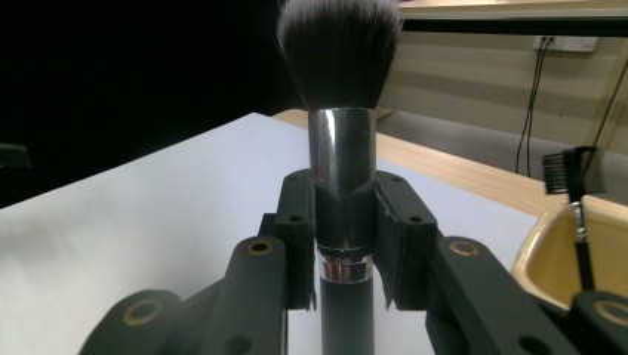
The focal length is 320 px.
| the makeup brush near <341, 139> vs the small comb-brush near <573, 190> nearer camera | The makeup brush. |
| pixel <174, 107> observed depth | 42.1 in. |
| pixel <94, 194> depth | 17.9 in. |
